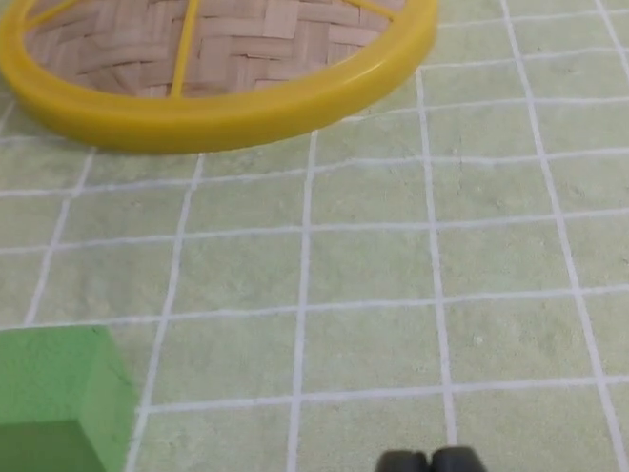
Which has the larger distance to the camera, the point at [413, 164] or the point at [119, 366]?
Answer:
the point at [413, 164]
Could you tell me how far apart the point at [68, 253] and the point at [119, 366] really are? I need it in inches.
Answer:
3.5 in
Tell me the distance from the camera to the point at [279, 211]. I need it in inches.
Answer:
13.6 in
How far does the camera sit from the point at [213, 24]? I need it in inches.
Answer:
16.1 in
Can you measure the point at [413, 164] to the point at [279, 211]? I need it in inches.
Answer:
2.3 in
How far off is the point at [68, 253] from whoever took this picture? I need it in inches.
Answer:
13.4 in
